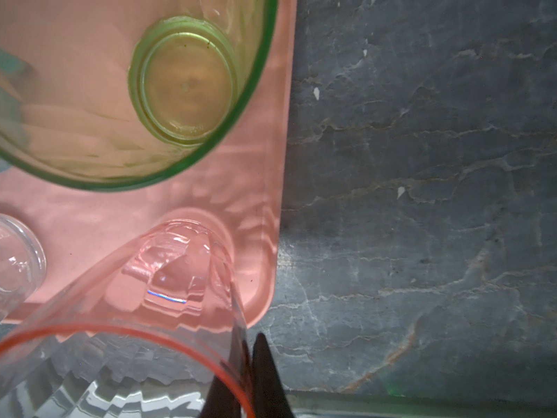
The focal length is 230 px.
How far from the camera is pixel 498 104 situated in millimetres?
158

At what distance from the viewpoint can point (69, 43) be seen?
118 millimetres

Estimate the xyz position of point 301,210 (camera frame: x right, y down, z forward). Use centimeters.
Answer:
(1.4, 0.1, 15.8)

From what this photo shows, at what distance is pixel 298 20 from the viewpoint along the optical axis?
0.439 ft

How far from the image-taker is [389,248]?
0.170m

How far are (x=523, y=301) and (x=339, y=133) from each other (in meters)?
0.174

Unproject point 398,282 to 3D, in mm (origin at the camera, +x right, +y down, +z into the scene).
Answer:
(83, 48, 177)

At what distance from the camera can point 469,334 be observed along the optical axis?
19.2 cm

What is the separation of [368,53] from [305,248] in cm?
11.6

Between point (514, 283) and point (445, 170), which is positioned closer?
point (445, 170)

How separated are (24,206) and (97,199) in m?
0.050

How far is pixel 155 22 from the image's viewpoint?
0.122 metres

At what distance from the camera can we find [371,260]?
6.73 inches

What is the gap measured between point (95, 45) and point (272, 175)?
0.402 feet

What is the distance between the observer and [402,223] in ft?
0.550

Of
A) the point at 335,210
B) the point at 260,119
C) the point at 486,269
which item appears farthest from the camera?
the point at 486,269

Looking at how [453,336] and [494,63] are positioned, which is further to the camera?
[453,336]
